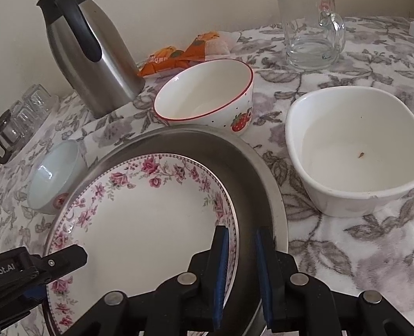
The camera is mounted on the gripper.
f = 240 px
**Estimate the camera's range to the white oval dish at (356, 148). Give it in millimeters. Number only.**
203

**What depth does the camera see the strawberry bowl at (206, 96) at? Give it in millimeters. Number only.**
306

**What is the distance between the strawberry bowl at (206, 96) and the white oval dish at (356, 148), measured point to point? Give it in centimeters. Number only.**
19.6

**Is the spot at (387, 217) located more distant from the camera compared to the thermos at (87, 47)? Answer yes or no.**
no

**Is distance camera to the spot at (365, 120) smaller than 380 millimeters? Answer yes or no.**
yes

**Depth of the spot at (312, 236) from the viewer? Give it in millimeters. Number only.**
175

